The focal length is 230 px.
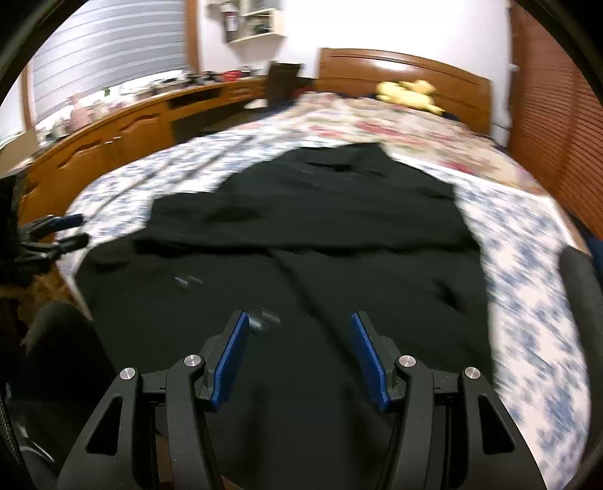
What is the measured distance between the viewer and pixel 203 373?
0.222ft

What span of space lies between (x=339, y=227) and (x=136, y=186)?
472 millimetres

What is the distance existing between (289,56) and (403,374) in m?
2.156

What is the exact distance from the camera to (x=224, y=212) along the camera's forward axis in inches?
9.39

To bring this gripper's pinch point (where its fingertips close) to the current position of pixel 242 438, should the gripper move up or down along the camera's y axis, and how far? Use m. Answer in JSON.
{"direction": "down", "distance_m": 0.066}

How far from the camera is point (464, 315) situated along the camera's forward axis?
153mm

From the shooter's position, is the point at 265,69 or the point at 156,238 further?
the point at 265,69

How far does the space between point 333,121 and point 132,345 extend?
0.976m

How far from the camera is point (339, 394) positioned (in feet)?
0.382

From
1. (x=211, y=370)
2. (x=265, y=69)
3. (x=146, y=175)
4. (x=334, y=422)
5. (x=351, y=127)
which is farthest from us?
(x=265, y=69)

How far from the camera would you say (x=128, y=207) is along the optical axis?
0.347 meters

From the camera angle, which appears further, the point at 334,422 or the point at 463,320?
the point at 463,320

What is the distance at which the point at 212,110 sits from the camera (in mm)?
1189

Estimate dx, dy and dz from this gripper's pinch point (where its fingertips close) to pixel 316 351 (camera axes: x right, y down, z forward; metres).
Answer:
(0.010, 0.026, 0.010)

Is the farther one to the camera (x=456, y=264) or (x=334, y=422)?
(x=456, y=264)

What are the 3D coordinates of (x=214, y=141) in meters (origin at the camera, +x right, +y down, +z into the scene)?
(-0.269, -0.356, 0.630)

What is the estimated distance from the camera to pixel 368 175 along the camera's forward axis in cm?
38.1

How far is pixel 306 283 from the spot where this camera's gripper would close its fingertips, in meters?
0.052

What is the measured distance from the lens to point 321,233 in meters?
0.230

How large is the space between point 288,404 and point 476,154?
3.244 feet

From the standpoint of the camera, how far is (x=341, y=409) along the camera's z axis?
0.109 meters

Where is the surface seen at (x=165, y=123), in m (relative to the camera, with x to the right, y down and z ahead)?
(-0.702, -0.686, 0.909)

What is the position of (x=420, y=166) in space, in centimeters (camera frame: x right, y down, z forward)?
(28.5, -20.9, 46.5)

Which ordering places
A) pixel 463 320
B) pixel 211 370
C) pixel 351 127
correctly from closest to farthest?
pixel 211 370
pixel 463 320
pixel 351 127

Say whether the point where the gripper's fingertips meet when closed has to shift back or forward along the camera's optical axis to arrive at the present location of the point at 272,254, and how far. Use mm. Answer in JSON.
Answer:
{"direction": "forward", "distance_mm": 80}

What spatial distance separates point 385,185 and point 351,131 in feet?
1.607

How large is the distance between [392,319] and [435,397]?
0.329ft
